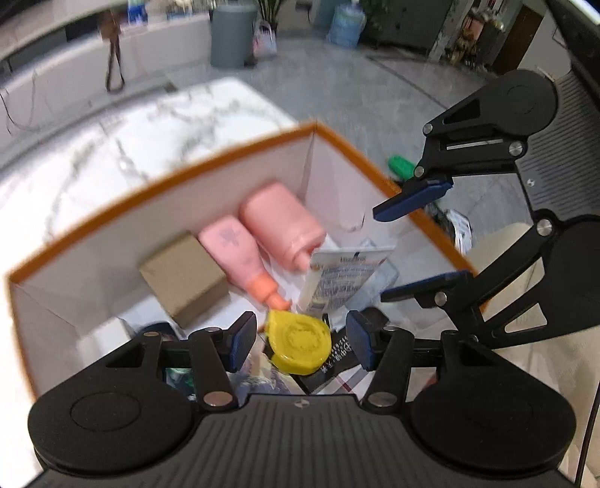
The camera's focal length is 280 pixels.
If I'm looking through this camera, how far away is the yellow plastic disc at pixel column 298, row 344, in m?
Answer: 0.177 m
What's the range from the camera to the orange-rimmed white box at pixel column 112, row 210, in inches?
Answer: 6.2 in
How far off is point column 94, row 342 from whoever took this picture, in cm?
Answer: 16.8 cm
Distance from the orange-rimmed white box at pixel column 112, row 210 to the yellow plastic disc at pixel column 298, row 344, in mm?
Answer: 156 mm
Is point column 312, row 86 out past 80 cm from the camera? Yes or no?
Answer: yes
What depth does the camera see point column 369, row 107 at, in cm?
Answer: 133.8 cm
